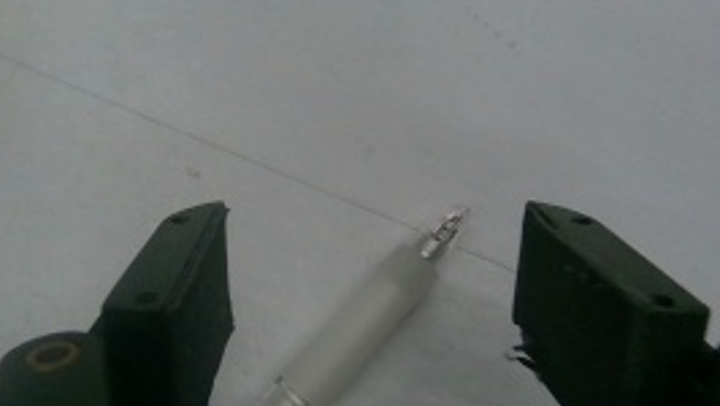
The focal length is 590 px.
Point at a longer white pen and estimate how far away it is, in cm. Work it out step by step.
Position in the image: (331, 358)
Edge pixels: (295, 357), (337, 395)
Apparent span = sqrt((337 - 295)^2 + (395 - 357)^2) = 57 px
Real span: about 1.2 cm
Depth = focal length * real span / apparent span = 590 * 1.2 / 57 = 12.4 cm
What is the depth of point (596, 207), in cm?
14.1
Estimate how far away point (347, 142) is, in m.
0.145
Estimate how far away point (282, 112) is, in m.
0.147
